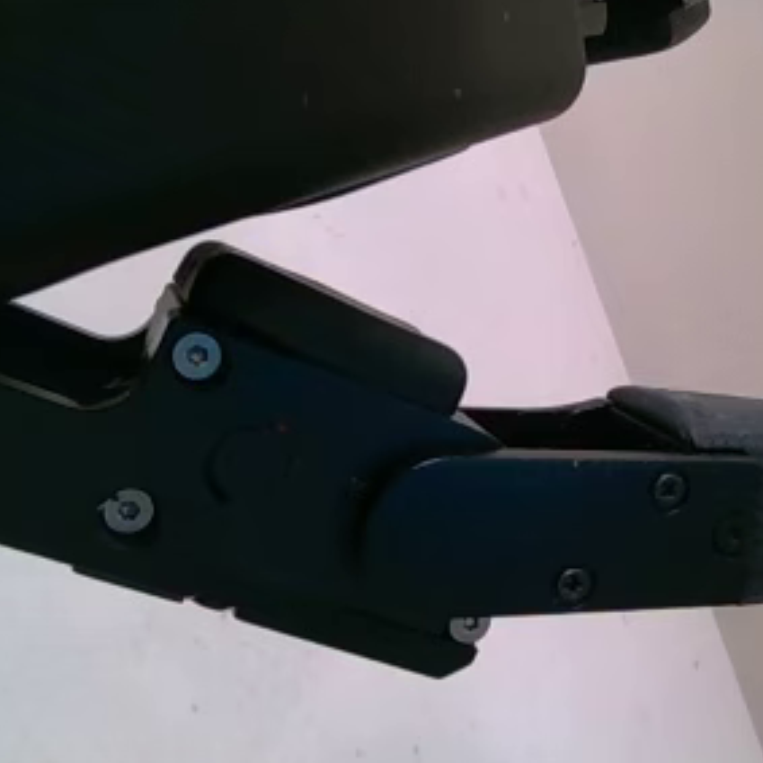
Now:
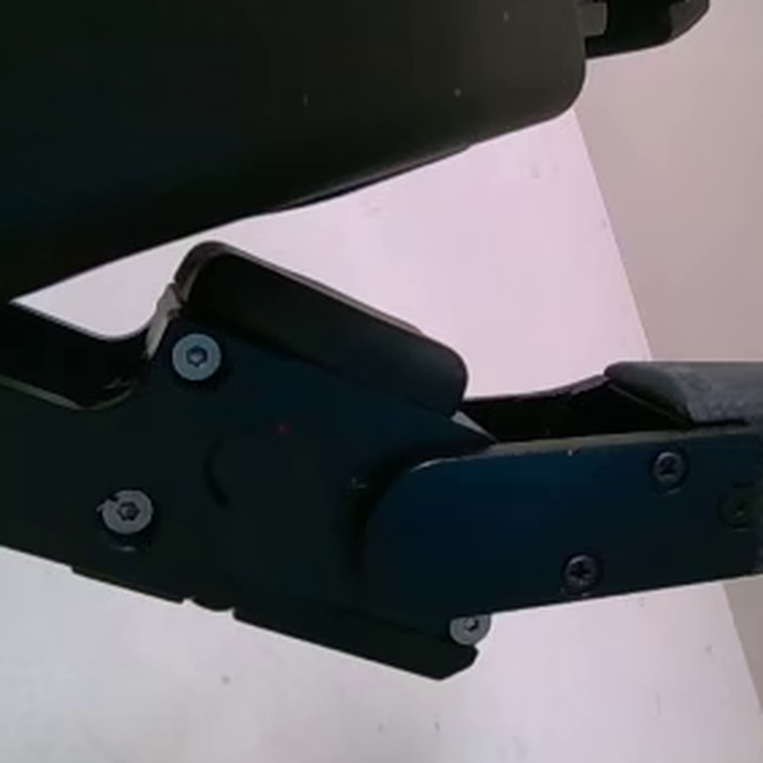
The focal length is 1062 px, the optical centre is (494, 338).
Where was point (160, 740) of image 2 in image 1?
out of view
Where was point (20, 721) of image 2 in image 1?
out of view
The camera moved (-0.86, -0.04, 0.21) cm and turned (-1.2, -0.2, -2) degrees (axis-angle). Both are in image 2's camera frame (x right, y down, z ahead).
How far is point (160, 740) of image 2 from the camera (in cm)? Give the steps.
Match in image 1: out of view, so can't triangulate
Depth by eye ≈ 20.9 cm
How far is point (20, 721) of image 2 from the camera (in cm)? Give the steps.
Match in image 1: out of view, so can't triangulate
Depth by eye ≈ 18.3 cm
